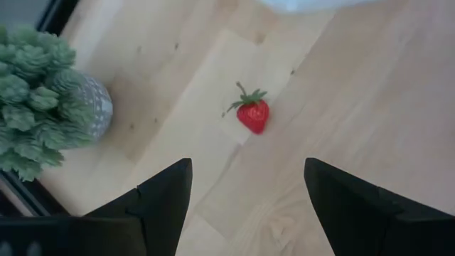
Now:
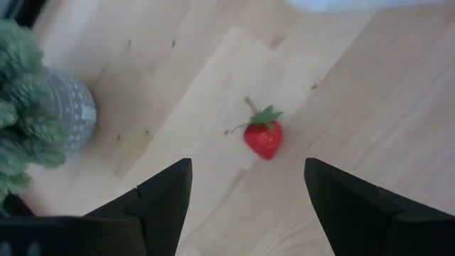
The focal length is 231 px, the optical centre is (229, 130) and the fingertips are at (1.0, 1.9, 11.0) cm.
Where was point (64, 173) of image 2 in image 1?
[85, 161]
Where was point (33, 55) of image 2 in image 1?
[69, 54]
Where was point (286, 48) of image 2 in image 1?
[267, 43]
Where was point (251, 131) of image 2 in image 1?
[243, 110]
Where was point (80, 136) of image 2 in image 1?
[101, 125]
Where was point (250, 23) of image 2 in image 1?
[238, 25]
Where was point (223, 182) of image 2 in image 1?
[222, 157]
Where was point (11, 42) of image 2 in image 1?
[52, 45]
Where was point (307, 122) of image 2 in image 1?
[288, 102]
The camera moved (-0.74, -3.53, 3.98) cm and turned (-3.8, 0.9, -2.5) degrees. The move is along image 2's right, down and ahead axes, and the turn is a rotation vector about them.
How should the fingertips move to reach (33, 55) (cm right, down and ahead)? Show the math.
In image 1: (69, 54)
Lens distortion: small
Without the rotation = (69, 54) rotated by (3.8, -0.9, 2.5) degrees = (63, 28)
Parallax in x = 63 - 33 = 30 px
Pixels from centre = 63 - 229 = -166 px
Depth = (focal length · move right - pixels from centre · move ahead) / parallax = (231 · (-0.74) - (-166) · 3.98) / 30 = (-170.94 - (-660.68)) / 30 = 489.74 / 30 = 16.3 cm
Right of the camera ≈ -14.1 cm
Down from the camera ≈ -5.4 cm
Offset = (right, down, depth) - fingertips = (-14.1, -5.4, 16.3) - (1.0, 1.9, 11.0) = (-15.1, -7.3, 5.3) cm
Between the fingers? no
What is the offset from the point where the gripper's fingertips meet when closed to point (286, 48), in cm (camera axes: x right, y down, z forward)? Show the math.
In image 1: (267, 43)
Lens distortion: small
Without the rotation = (267, 43) rotated by (3.8, -0.9, 2.5) degrees = (268, 27)
Parallax in y = 27 - 48 = -21 px
Pixels from centre = 27 - 130 = -103 px
Depth = (focal length · move down - pixels from centre · move ahead) / parallax = (231 · (-3.53) - (-103) · 3.98) / (-21) = (-815.43 - (-409.94)) / (-21) = -405.49 / (-21) = 19.3 cm
Right of the camera = (x - centre x) · depth / focal length = (286 - 229) · 19.3 / 231 = 4.8 cm
Down from the camera = (y - centre y) · depth / focal length = (48 - 130) · 19.3 / 231 = -6.9 cm
Offset = (right, down, depth) - fingertips = (4.8, -6.9, 19.3) - (1.0, 1.9, 11.0) = (3.8, -8.8, 8.3) cm
Between the fingers? no
